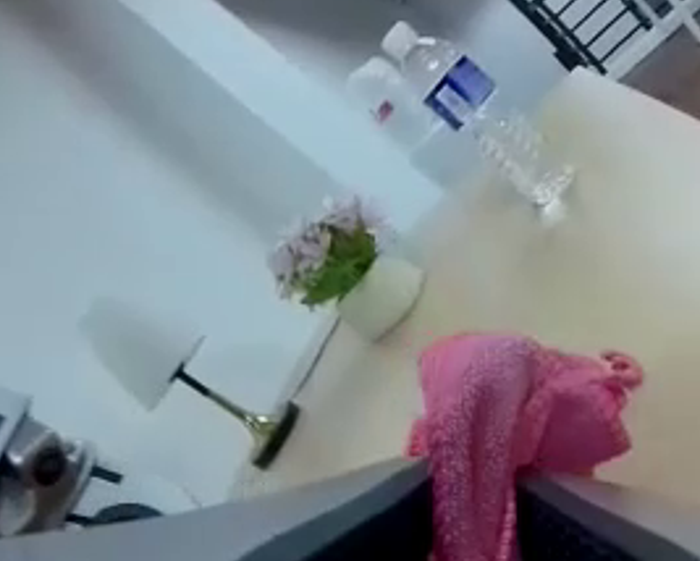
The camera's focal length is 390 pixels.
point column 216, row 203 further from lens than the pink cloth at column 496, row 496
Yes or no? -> yes
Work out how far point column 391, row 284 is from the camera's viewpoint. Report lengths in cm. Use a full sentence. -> Point column 391, row 284 lies at roughly 52.3 cm from the camera.
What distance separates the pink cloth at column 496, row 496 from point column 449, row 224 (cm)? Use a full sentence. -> The actual distance between the pink cloth at column 496, row 496 and point column 449, row 224 is close to 59.3 cm.
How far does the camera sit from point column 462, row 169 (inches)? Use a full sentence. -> Point column 462, row 169 appears at a camera distance of 69.3 in.
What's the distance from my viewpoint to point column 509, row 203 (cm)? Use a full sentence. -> Along the camera's viewing axis, point column 509, row 203 is 45.1 cm out.
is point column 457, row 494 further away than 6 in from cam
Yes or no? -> no
